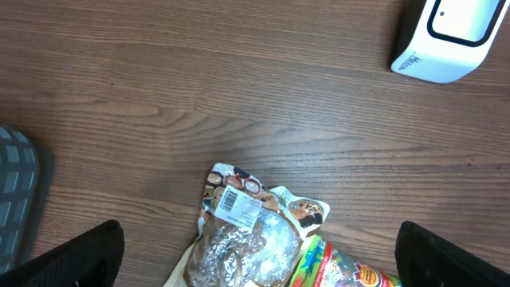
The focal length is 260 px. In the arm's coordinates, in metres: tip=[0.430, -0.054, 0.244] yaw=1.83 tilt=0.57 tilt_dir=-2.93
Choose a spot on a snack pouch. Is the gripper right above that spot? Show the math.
Snack pouch: pixel (260, 222)
Spot straight below the gripper: (250, 192)
Offset right in the picture: about 0.014 m
Offset up in the picture: about -0.035 m
Picture right, in the arm's axes = (cos(yaw), sin(yaw)) = (cos(1.83), sin(1.83)) = (-0.256, 0.967)
Picture up, in the arm's axes = (-sin(yaw), cos(yaw)) = (-0.967, -0.256)
Move = offset right * picture right + offset up * picture up = 0.014 * (-0.256, 0.967) + (-0.035) * (-0.967, -0.256) = (0.030, 0.022) m
Target = tip + move = (0.430, -0.054) + (0.030, 0.022) = (0.460, -0.032) m
Length of the move = sqrt(0.030^2 + 0.022^2) = 0.037 m
Lined up (within 0.02 m)? 0.037 >= 0.02, so no
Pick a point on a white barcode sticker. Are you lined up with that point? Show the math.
White barcode sticker: pixel (237, 210)
Spot straight below the gripper: (250, 192)
Offset right in the picture: about -0.014 m
Offset up in the picture: about -0.020 m
Picture right, in the arm's axes = (cos(yaw), sin(yaw)) = (cos(1.83), sin(1.83)) = (-0.256, 0.967)
Picture up, in the arm's axes = (-sin(yaw), cos(yaw)) = (-0.967, -0.256)
Move = offset right * picture right + offset up * picture up = -0.014 * (-0.256, 0.967) + (-0.020) * (-0.967, -0.256) = (0.023, -0.008) m
Target = tip + move = (0.430, -0.054) + (0.023, -0.008) = (0.453, -0.062) m
Length of the move = sqrt(0.023^2 + (-0.008)^2) = 0.024 m
Lined up (within 0.02 m)? 0.024 >= 0.02, so no
